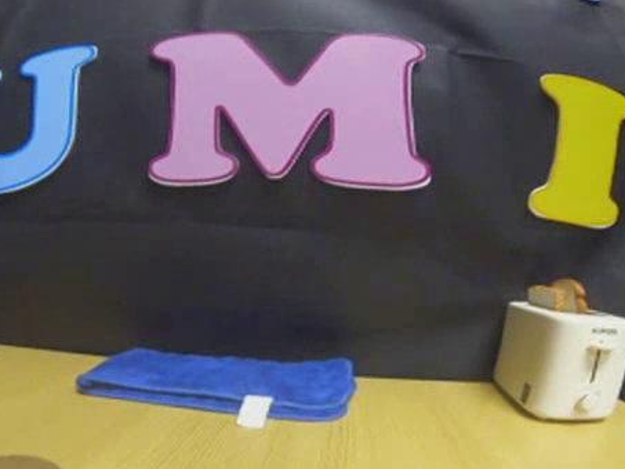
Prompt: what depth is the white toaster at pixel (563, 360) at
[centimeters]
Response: I'd estimate 46.3 cm.

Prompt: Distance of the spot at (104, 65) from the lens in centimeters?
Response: About 56.2 cm from the camera.

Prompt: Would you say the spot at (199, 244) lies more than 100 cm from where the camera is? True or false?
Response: False

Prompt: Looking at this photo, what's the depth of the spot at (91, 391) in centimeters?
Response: 48.1 cm or so.

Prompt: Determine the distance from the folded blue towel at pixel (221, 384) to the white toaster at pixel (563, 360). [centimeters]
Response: Roughly 44.5 cm.

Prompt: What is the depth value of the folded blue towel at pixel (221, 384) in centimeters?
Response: Its depth is about 52.9 cm.

